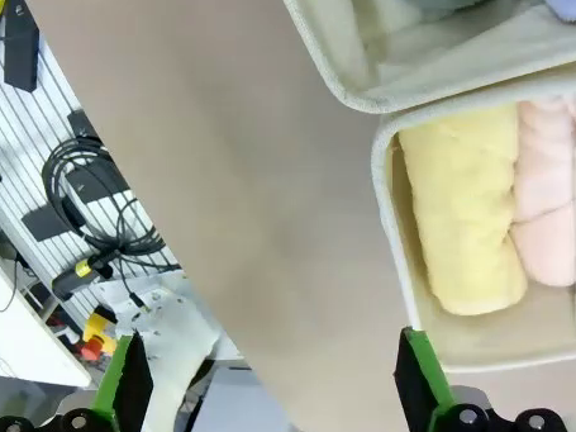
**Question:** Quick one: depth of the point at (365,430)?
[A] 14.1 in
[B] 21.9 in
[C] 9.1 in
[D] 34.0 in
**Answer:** B

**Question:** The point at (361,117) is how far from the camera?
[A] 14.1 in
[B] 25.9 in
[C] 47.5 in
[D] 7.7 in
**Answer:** A

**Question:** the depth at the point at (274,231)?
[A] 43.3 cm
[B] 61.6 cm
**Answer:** A

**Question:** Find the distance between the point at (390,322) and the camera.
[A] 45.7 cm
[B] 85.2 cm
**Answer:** A

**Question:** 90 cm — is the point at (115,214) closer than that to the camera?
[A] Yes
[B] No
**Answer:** A

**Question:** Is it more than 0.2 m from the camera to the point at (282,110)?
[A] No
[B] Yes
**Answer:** B

